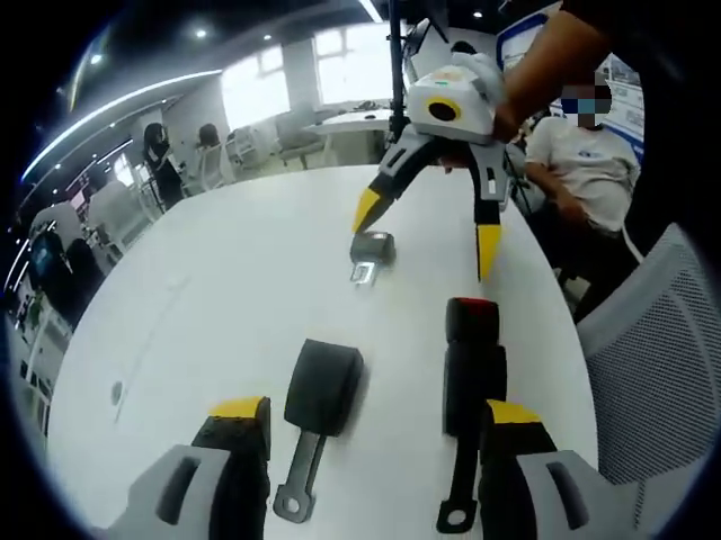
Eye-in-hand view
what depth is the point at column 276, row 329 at 24.2 centimetres.
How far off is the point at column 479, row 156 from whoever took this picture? 17.9 centimetres.
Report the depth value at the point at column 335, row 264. 30.5 centimetres.
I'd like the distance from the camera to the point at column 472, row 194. 43.5 centimetres.
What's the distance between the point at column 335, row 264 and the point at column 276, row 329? 11.3 centimetres.
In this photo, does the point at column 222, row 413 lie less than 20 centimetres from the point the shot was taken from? Yes.
